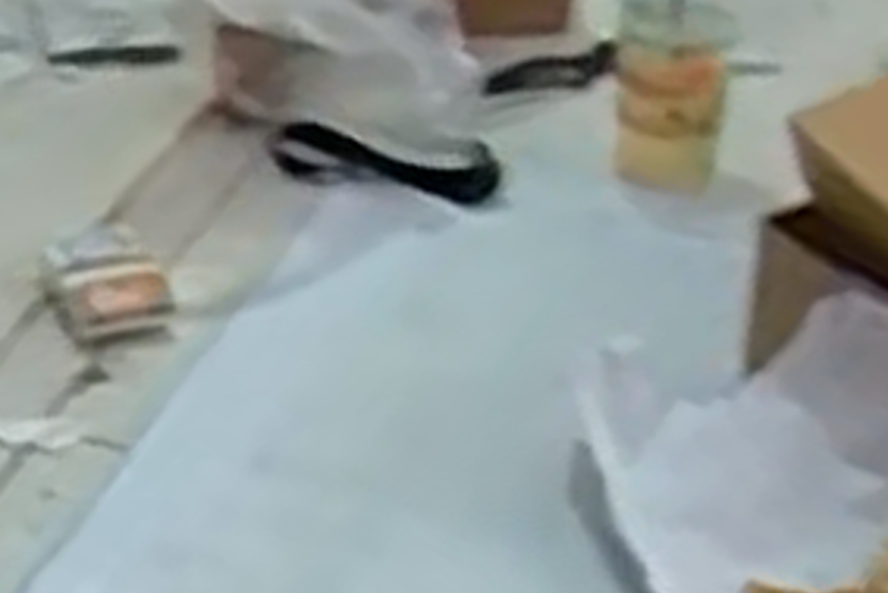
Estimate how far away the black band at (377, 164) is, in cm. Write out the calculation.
Edges: (270, 149), (503, 181)
Actual size ≈ 14.9 cm
Size in the image = √((503 − 270)² + (181 − 149)²) = 235 px
Focal length ≈ 2460 px
Depth = focal length × actual size ÷ size in the image = 2460 × 14.9 ÷ 235 = 156.0 cm
